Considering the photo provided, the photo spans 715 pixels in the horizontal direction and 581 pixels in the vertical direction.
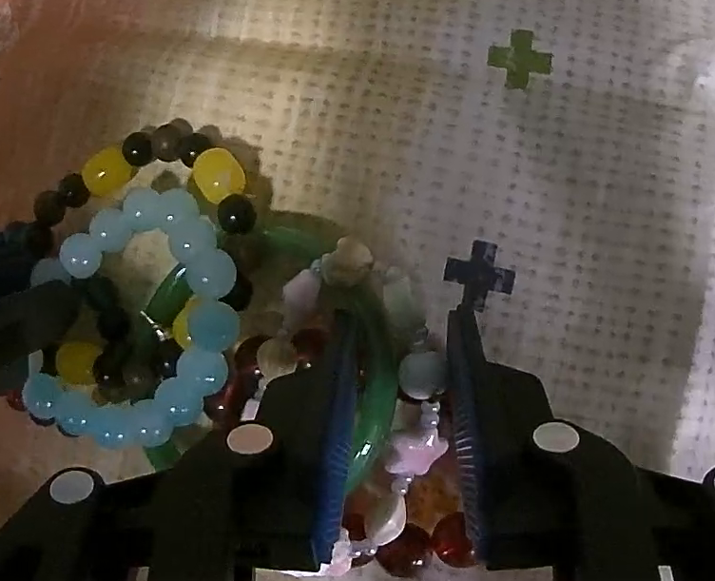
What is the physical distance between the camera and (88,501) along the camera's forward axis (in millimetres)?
71

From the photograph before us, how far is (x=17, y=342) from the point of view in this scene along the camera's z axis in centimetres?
11.6

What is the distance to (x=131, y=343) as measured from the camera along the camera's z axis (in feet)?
0.484

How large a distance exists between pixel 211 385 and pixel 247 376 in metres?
0.010

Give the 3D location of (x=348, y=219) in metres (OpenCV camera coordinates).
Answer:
(-0.002, -0.017, 0.142)

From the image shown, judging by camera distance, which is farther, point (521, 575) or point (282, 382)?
point (521, 575)

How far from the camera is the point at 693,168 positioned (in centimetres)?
12.3

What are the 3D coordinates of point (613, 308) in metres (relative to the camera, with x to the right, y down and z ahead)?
(0.058, 0.006, 0.125)

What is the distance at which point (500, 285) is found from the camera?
0.433ft

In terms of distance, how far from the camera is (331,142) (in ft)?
0.473

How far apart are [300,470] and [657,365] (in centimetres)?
8.7

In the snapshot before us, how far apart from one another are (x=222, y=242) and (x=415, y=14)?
0.078 m

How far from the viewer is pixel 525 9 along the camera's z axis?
13.6 centimetres

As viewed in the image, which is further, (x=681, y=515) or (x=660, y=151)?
(x=660, y=151)

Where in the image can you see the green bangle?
(372, 396)

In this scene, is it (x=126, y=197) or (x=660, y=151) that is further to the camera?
(x=126, y=197)

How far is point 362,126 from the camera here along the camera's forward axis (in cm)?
14.3

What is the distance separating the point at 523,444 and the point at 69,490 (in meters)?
0.065
